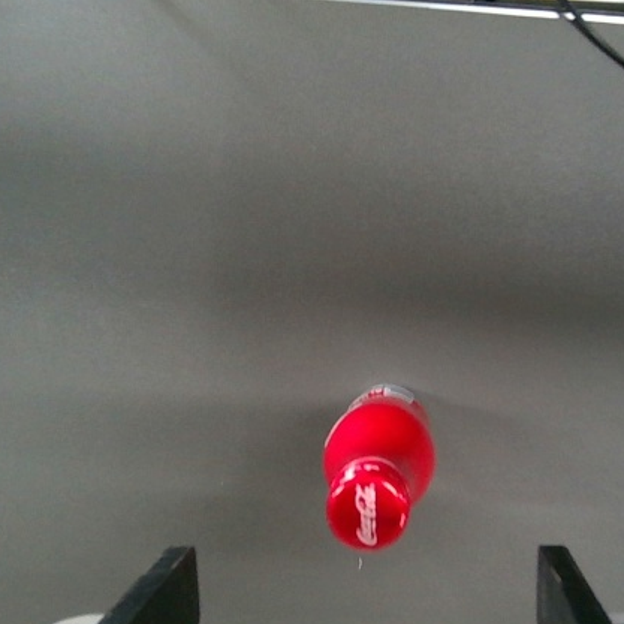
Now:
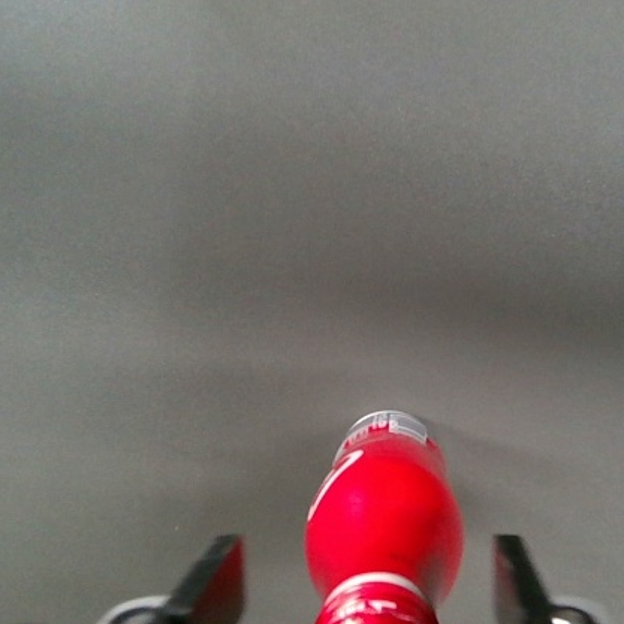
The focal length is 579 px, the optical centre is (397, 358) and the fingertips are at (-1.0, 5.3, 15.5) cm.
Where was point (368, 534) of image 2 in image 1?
[364, 440]
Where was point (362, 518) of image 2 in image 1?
[361, 433]
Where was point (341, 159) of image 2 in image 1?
[341, 189]
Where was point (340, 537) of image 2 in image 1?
[347, 444]
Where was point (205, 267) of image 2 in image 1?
[237, 276]
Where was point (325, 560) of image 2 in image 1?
[337, 456]
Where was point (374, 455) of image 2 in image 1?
[370, 404]
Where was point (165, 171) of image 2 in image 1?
[204, 204]
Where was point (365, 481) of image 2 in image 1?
[364, 417]
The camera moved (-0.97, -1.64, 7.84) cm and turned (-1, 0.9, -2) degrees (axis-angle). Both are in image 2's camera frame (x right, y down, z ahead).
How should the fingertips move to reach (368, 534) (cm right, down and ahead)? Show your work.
In image 1: (364, 440)
Lens distortion: small
Without the rotation = (364, 440) rotated by (1, -0.9, 2) degrees = (352, 428)
Parallax in y = 428 - 534 = -106 px
Pixels from centre = 428 - 358 = 70 px
Depth = (focal length * move down - pixels from centre * move ahead) / parallax = (579 * (-1.64) - 70 * 7.84) / (-106) = (-949.56 - 548.8) / (-106) = -1498.36 / (-106) = 14.1 cm
Right of the camera = (x - centre x) * depth / focal length = (368 - 397) * 14.1 / 579 = -0.7 cm
Down from the camera = (y - centre y) * depth / focal length = (534 - 358) * 14.1 / 579 = 4.3 cm
From the fingertips = (right, down, depth) - fingertips = (-0.7, 4.3, 14.1) - (-1.0, 5.3, 15.5) = (0.3, -1.0, -1.4) cm
Between the fingers? maybe
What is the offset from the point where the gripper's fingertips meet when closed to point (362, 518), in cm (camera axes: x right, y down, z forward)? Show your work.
In image 1: (361, 433)
Lens distortion: small
Without the rotation = (361, 433) rotated by (1, -0.9, 2) degrees = (350, 421)
Parallax in y = 421 - 518 = -97 px
Pixels from centre = 421 - 358 = 63 px
Depth = (focal length * move down - pixels from centre * move ahead) / parallax = (579 * (-1.64) - 63 * 7.84) / (-97) = (-949.56 - 493.92) / (-97) = -1443.48 / (-97) = 14.9 cm
Right of the camera = (x - centre x) * depth / focal length = (362 - 397) * 14.9 / 579 = -0.9 cm
Down from the camera = (y - centre y) * depth / focal length = (518 - 358) * 14.9 / 579 = 4.1 cm
From the fingertips = (right, down, depth) - fingertips = (-0.9, 4.1, 14.9) - (-1.0, 5.3, 15.5) = (0.1, -1.2, -0.6) cm
Between the fingers? maybe
